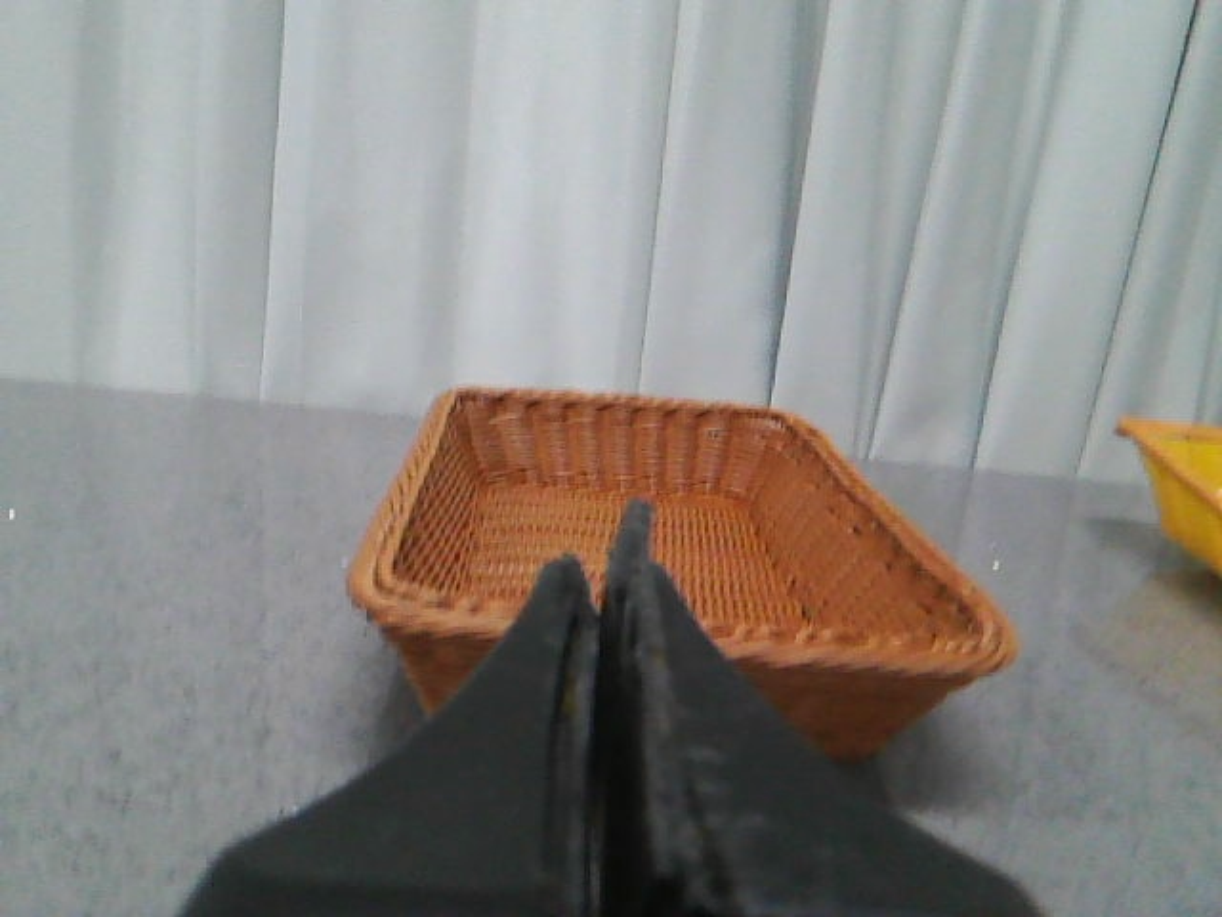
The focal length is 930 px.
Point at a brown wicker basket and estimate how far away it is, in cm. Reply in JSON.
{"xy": [816, 587], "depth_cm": 47.3}
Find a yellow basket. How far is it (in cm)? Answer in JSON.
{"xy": [1186, 495], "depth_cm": 58.7}
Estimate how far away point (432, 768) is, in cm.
7.1
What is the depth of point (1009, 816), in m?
0.344
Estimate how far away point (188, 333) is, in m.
0.780
